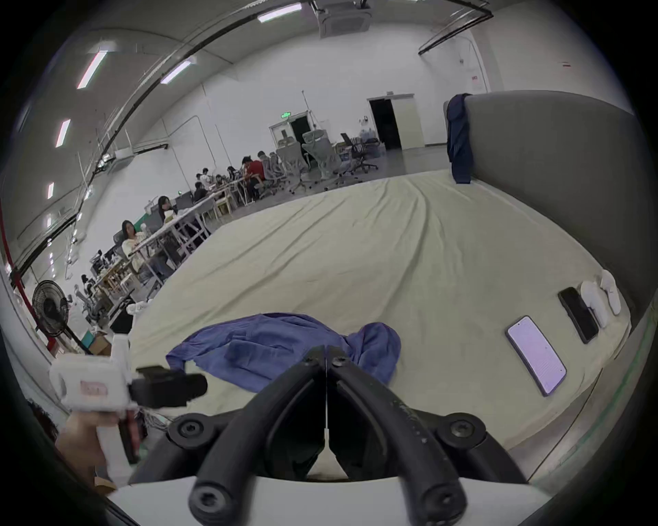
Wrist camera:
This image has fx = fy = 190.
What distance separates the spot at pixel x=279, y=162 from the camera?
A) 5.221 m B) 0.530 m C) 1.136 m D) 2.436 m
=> A)
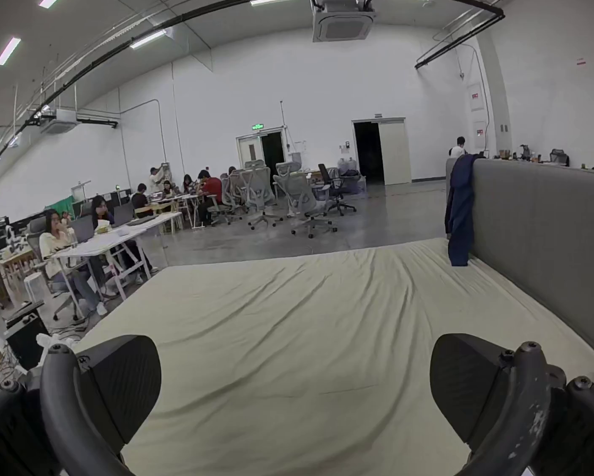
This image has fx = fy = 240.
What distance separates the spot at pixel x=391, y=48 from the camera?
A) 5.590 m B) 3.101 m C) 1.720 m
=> A)
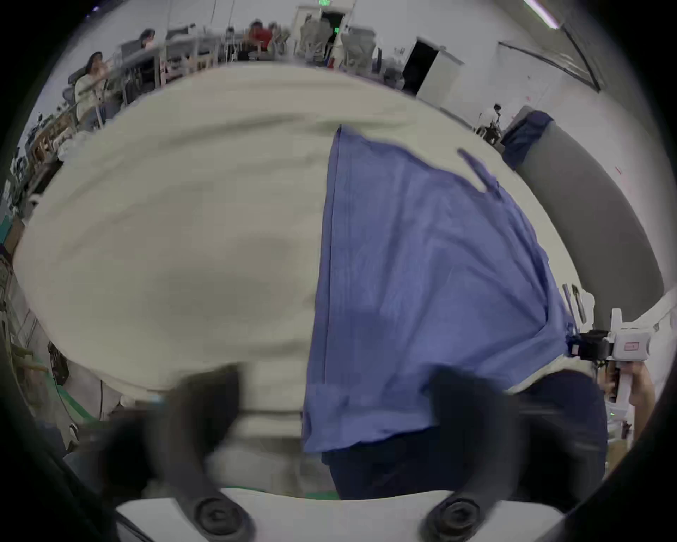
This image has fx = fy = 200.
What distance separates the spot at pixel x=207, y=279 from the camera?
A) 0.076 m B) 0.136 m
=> B)
